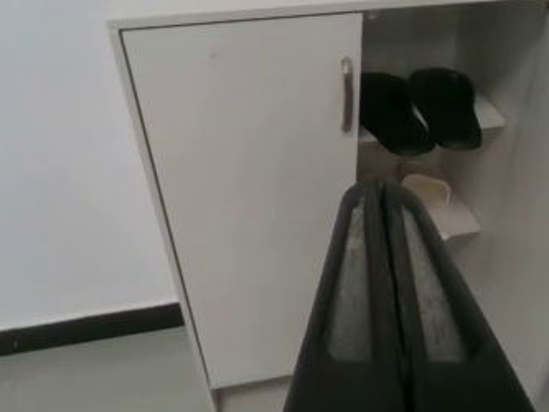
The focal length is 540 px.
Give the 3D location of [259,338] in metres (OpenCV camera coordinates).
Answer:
(-0.025, 0.237, 0.971)

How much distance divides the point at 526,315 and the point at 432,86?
1.393ft

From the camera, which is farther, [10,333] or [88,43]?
[10,333]

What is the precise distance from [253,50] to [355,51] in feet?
0.404

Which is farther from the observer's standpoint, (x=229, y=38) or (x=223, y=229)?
(x=223, y=229)

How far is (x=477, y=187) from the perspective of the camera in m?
1.009

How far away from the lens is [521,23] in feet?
2.544

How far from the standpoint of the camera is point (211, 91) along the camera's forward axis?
65.6 centimetres

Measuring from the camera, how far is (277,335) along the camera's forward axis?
0.973 meters

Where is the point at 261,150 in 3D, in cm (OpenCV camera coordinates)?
(-1.6, -7.3, 72.2)

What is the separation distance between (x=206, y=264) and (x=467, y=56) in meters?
0.605

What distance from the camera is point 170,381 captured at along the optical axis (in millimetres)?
1252

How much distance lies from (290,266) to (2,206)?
0.595 meters

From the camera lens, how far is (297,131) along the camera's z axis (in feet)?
2.340

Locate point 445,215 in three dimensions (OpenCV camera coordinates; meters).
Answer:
(0.333, 0.017, 1.025)

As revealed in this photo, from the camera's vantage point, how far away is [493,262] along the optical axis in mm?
973

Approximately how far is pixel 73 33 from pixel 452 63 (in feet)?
2.232

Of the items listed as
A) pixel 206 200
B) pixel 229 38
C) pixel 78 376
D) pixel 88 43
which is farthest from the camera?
pixel 78 376

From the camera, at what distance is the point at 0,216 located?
3.639 feet

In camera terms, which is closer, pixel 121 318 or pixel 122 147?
pixel 122 147

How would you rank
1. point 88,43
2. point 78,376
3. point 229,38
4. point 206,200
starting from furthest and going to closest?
point 78,376 > point 88,43 > point 206,200 > point 229,38

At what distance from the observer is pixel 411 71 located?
1032mm

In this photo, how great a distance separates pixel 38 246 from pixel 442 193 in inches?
32.64
